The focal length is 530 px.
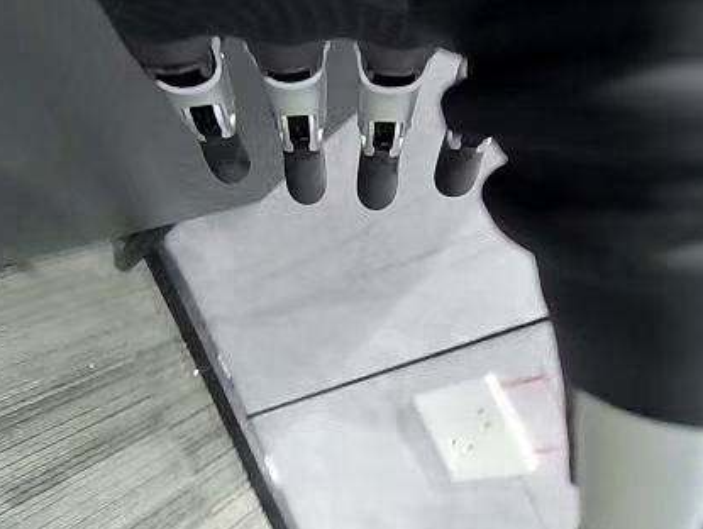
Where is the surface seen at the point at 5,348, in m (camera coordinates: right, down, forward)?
(-0.380, 0.093, 0.587)

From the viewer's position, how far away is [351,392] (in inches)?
24.41

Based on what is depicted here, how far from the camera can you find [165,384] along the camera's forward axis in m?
0.677

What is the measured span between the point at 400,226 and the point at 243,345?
1.078 feet

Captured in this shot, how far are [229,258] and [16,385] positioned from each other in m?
0.279

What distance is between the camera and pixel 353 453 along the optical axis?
0.641m

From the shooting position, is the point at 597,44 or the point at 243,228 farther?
the point at 243,228

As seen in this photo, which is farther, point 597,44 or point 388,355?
point 388,355

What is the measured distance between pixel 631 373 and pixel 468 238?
41.7cm

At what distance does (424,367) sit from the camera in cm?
53.9

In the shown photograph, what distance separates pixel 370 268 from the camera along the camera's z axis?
55.8cm

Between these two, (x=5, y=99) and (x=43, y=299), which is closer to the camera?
(x=5, y=99)

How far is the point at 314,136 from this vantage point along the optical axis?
0.173 metres

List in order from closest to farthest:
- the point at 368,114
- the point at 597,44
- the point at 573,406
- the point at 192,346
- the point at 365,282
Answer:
the point at 597,44 → the point at 573,406 → the point at 368,114 → the point at 365,282 → the point at 192,346

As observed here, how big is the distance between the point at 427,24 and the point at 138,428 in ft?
2.201

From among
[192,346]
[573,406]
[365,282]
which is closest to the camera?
[573,406]

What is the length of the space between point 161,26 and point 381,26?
0.038 m

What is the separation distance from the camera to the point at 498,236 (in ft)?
1.492

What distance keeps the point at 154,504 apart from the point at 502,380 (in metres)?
0.431

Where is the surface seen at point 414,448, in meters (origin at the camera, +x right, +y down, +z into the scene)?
(0.068, 0.200, 0.573)

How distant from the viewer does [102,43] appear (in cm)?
24.1

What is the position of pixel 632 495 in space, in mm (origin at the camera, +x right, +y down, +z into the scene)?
(42, 35, 79)

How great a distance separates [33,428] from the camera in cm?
57.5
